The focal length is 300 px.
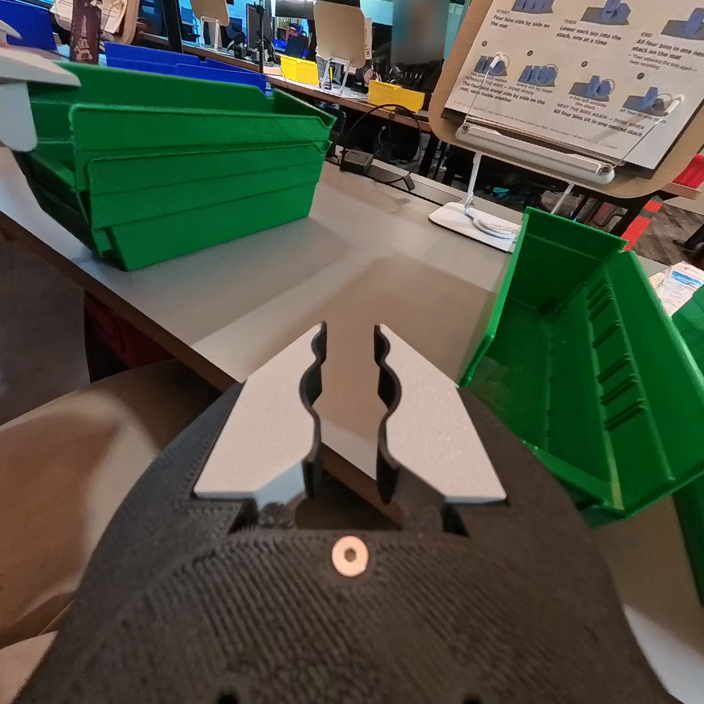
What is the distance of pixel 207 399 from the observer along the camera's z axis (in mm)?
379

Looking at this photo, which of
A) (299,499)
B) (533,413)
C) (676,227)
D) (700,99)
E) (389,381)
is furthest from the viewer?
(676,227)

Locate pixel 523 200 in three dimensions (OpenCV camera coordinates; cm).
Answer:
(190.5, -168.4, 328.9)

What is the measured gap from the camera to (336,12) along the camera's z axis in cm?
156.7

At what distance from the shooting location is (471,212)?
591 mm

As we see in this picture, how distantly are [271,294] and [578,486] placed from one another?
0.279m

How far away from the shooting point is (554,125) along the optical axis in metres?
0.391

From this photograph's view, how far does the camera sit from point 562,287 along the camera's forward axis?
0.347 metres

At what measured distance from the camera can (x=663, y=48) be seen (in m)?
0.342

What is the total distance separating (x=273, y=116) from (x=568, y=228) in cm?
33.0

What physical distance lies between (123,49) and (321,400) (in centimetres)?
96.7

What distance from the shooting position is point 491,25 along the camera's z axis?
403 millimetres

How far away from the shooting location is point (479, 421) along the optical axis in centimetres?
8.1

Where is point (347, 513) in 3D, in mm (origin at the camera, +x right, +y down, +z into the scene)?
(-4, 120, 220)

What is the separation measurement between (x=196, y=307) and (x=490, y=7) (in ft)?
1.822

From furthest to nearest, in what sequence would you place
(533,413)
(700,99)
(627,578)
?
(700,99), (533,413), (627,578)

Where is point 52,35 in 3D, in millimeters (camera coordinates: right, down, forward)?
(-1053, -1112, 1038)

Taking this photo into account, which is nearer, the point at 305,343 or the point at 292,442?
the point at 292,442

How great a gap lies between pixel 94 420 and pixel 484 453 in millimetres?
375

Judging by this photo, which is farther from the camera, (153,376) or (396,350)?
(153,376)

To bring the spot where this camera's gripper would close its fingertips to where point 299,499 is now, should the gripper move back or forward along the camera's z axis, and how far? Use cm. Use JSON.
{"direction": "back", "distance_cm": 7.8}

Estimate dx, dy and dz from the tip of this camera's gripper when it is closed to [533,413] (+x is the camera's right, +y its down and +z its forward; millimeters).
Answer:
(154, 66, 98)

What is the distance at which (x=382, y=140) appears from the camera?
1.788 meters

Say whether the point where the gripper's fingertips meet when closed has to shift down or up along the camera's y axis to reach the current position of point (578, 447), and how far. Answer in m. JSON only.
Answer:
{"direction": "down", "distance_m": 0.077}

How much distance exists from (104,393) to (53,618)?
19.6cm

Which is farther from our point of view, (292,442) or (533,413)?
(533,413)

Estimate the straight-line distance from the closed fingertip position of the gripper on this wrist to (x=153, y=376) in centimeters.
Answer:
33.7
